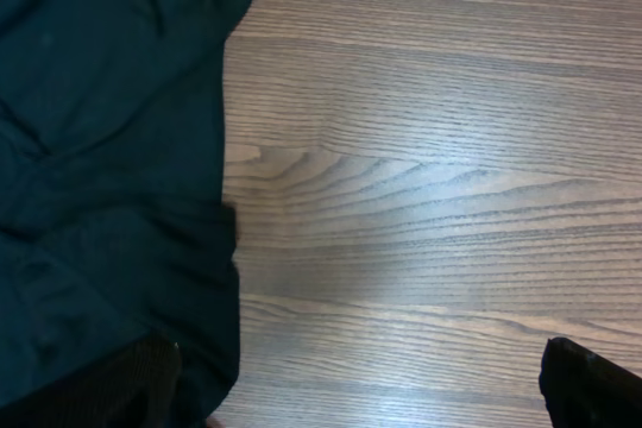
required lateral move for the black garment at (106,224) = left
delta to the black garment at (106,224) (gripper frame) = left 7.8 inches, down 2.6 inches, forward 7.6 inches
